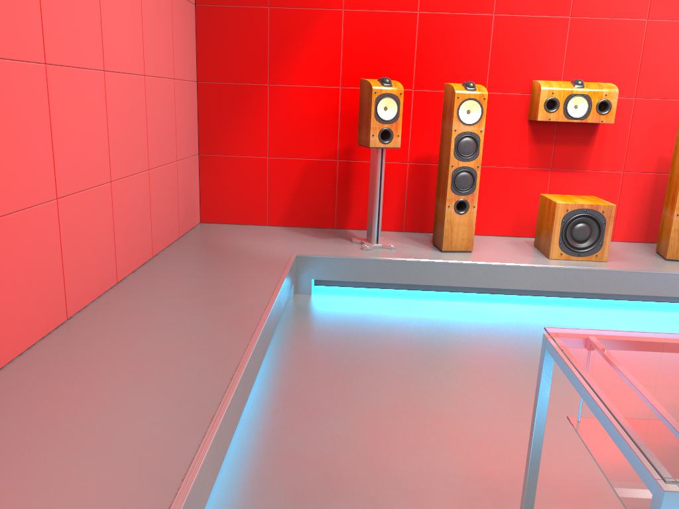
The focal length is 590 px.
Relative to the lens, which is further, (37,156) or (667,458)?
(37,156)

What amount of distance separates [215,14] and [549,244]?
105 inches

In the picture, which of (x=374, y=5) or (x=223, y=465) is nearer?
(x=223, y=465)

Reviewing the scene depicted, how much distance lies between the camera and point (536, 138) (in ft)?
13.4

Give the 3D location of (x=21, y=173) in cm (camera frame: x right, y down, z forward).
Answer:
(-110, -28, 203)

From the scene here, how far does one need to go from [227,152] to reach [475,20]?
75.5 inches

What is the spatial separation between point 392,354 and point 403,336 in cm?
25

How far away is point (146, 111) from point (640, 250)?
3278 millimetres

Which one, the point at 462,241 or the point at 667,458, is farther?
the point at 462,241

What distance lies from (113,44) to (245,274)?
1.27 m

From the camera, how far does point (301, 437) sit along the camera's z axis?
2.08 m

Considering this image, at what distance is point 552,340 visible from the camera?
1270 mm

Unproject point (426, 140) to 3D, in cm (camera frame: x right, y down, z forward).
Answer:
(61, -80, 412)

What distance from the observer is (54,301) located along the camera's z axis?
7.52 feet

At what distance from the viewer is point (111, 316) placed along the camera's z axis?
2.46 meters

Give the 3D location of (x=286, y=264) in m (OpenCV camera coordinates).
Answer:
(-0.30, 0.06, 3.33)

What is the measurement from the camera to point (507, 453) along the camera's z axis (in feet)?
6.68

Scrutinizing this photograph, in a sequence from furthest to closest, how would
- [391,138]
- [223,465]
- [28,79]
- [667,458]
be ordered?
[391,138] → [28,79] → [223,465] → [667,458]

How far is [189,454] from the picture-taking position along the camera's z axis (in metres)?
1.54

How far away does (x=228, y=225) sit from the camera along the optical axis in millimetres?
4282

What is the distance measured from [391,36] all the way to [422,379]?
245 centimetres

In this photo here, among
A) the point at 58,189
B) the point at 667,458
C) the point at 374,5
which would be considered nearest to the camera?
the point at 667,458

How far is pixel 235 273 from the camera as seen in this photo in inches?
123
